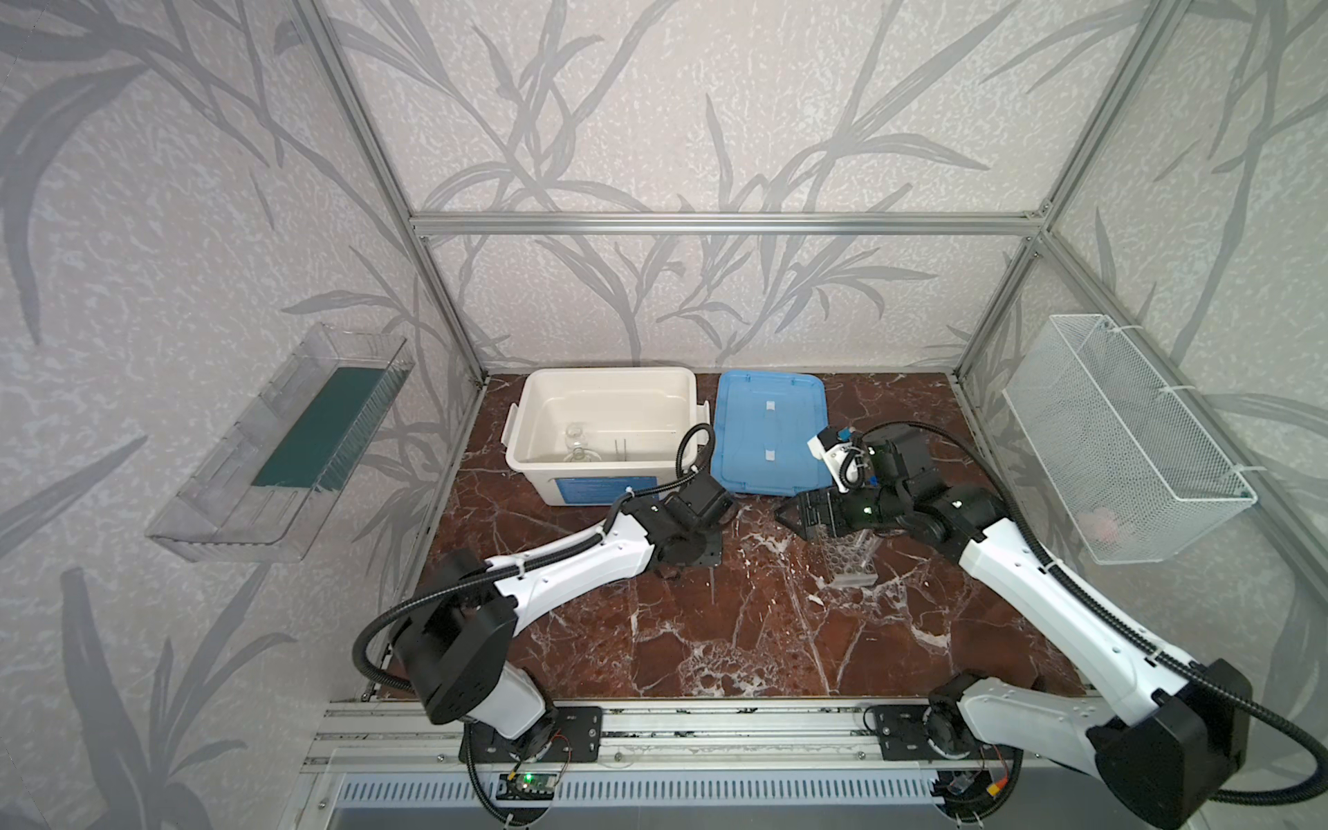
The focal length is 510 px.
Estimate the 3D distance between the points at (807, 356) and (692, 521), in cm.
72.0
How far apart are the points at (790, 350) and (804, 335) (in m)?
0.05
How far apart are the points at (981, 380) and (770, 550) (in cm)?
69.5
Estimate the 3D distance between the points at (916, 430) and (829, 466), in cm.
13.9
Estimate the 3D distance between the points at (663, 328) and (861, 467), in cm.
65.0
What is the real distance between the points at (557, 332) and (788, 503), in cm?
73.9
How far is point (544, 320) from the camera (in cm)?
116.7
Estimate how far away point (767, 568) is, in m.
0.92
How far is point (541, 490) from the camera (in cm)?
95.0
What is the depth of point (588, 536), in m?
0.55
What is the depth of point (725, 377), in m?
1.22
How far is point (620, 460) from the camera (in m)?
1.06
